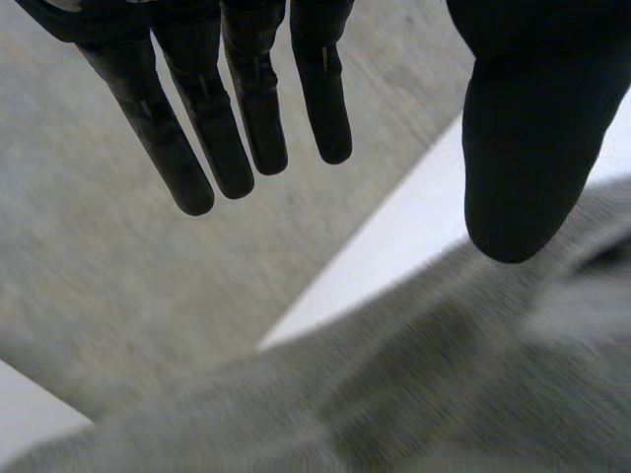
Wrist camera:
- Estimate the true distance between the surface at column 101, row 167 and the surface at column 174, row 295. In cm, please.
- 17 centimeters
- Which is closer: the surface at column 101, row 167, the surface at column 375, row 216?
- the surface at column 101, row 167
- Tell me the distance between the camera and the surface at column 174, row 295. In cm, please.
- 48 centimeters
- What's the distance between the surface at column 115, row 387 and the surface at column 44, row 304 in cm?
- 13 centimeters
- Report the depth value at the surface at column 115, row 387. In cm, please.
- 47 centimeters
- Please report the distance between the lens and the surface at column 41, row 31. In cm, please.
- 43 centimeters
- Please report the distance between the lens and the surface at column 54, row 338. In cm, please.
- 45 centimeters
